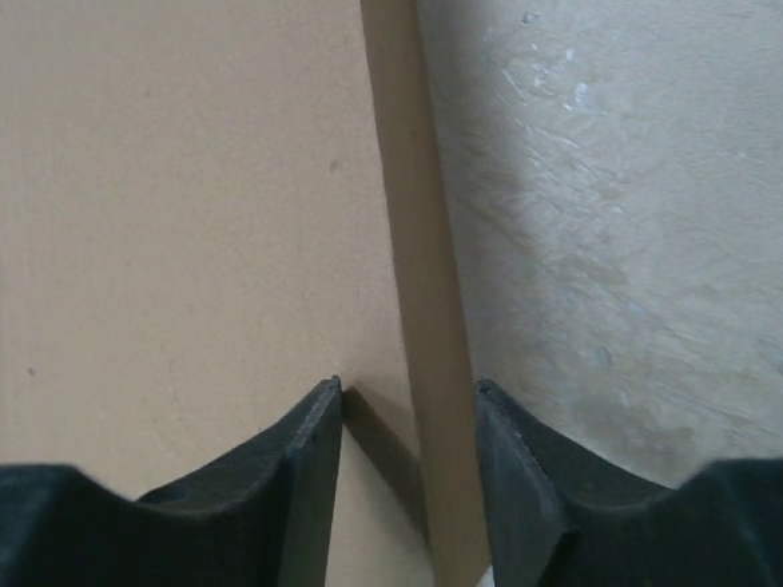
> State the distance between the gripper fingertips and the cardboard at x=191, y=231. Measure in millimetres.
88
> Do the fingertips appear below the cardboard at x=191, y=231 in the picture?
yes
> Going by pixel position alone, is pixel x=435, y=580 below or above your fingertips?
below
